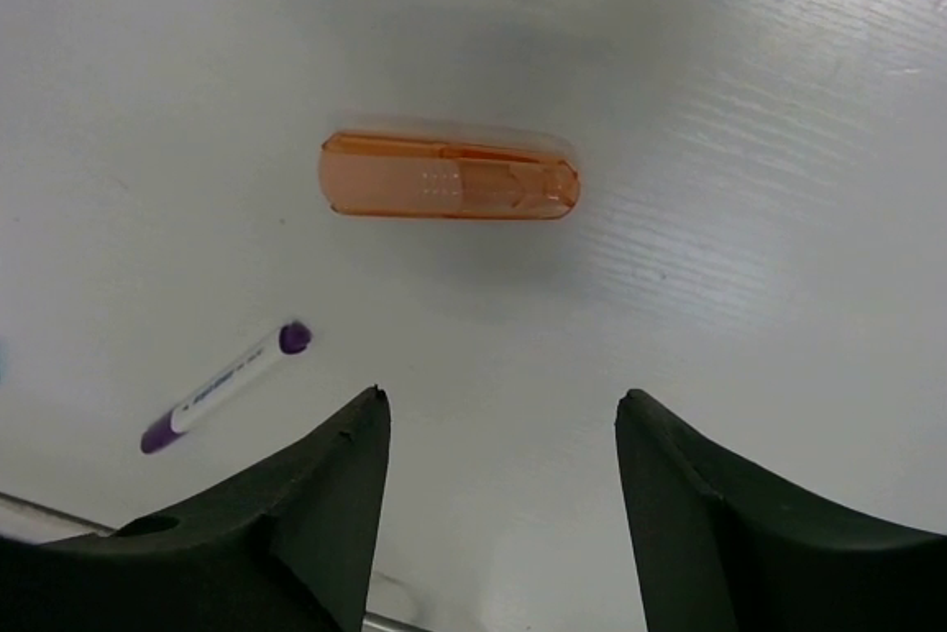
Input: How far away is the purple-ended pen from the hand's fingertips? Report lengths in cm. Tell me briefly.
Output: Around 18.2cm, I'd say.
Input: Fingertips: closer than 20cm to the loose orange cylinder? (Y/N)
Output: Y
